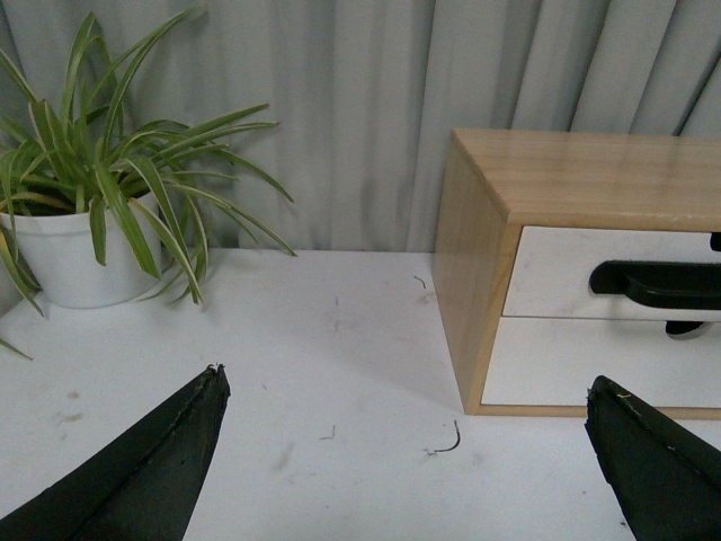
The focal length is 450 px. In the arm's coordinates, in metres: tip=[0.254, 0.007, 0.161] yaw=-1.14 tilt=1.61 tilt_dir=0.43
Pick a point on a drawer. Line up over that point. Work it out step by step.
Drawer: at (552, 272)
Going straight down, the gripper lands: below the picture
Offset right in the picture ~ 0.141 m
Offset up in the picture ~ 0.223 m
Picture right, in the arm's axes = (cos(yaw), sin(yaw)) = (cos(-1.14), sin(-1.14)) = (0.418, -0.909)
Picture up, in the arm's axes = (-sin(yaw), cos(yaw)) = (0.909, 0.418)
Move = offset right * picture right + offset up * picture up = 0.141 * (0.418, -0.909) + 0.223 * (0.909, 0.418) = (0.262, -0.035) m
Target = tip + move = (0.254, 0.007) + (0.262, -0.035) = (0.516, -0.028) m
Length of the move = sqrt(0.262**2 + (-0.035)**2) = 0.264 m
Lined up before moving (within 0.02 m)? 0.264 >= 0.02, so no
